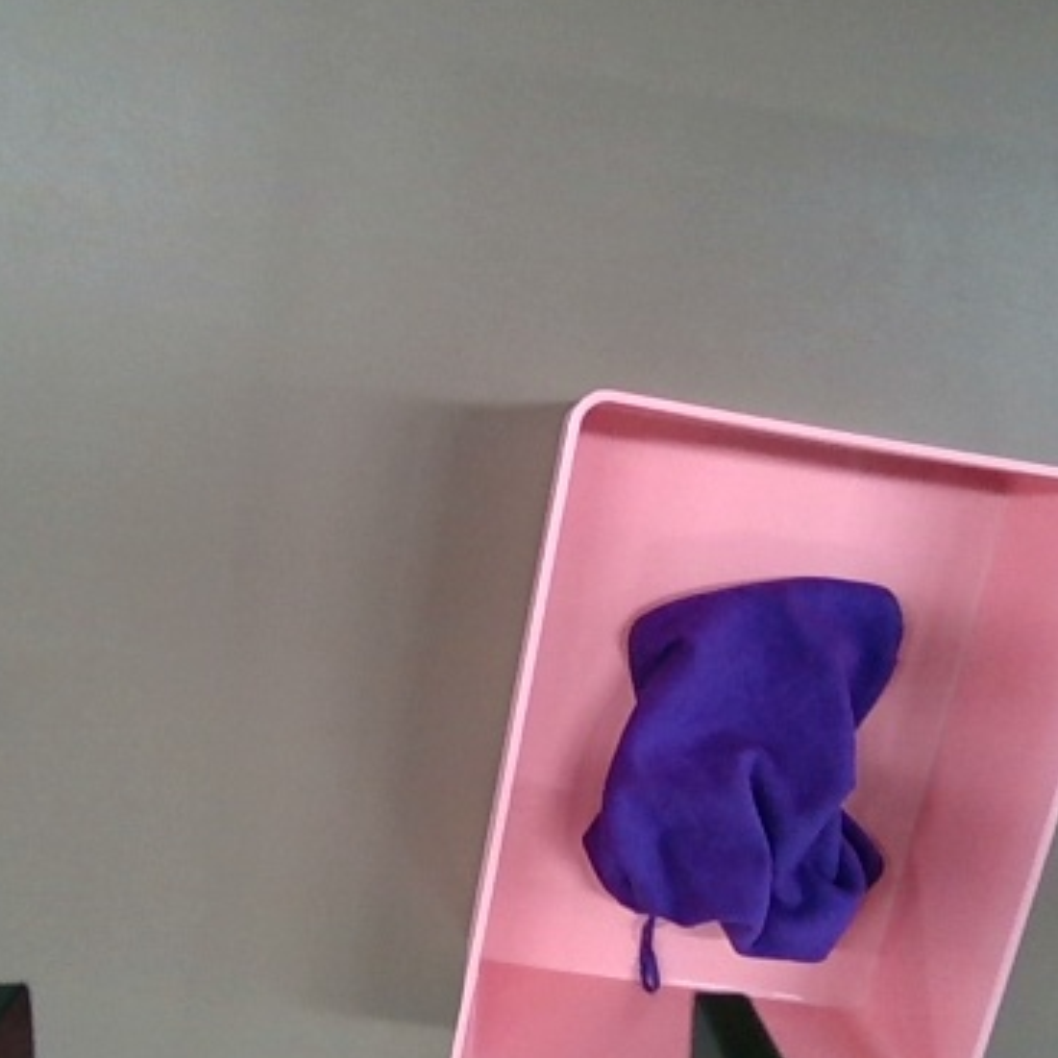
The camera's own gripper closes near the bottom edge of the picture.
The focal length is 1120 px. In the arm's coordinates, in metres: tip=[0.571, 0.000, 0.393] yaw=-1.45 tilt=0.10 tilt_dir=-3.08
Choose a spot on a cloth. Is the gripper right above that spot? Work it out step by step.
Cloth: at (725, 828)
Going straight down, the gripper lands at: (422, 560)
Offset right in the image ≈ 0.143 m
Offset up in the image ≈ -0.123 m
Image right, in the arm's axes = (cos(yaw), sin(yaw)) = (cos(-1.45), sin(-1.45)) = (0.121, -0.993)
Image up, in the arm's axes = (-sin(yaw), cos(yaw)) = (0.993, 0.121)
Move = offset right × image right + offset up × image up = 0.143 × (0.121, -0.993) + (-0.123) × (0.993, 0.121) = (-0.105, -0.157) m
New position = tip + move = (0.571, 0.000) + (-0.105, -0.157) = (0.466, -0.157) m
Distance to move = √((-0.105)² + (-0.157)²) = 0.189 m
Lined up (within 0.02 m)? 0.189 ≥ 0.02, so no
